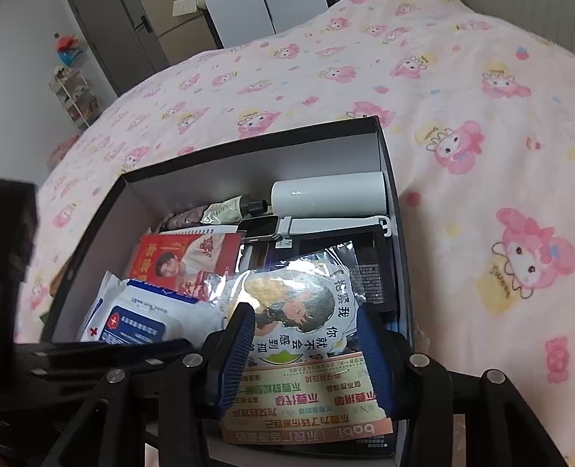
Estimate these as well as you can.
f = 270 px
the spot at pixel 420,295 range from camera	7 inches
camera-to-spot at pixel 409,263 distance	8 inches
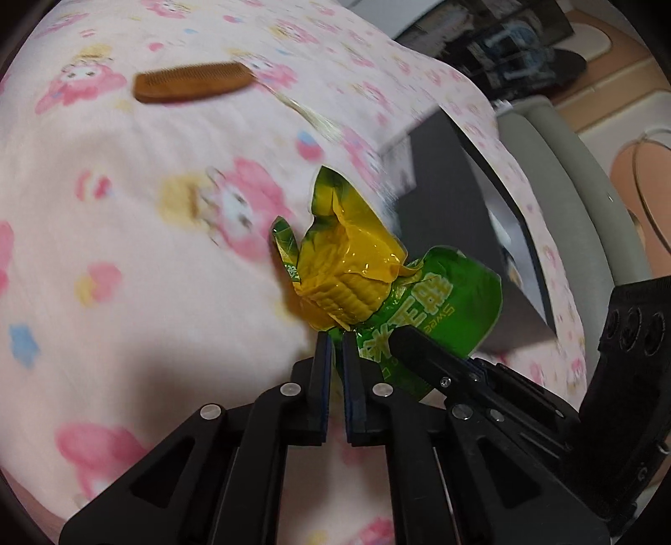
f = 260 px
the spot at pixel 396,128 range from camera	14 inches
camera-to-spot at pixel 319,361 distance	4 inches
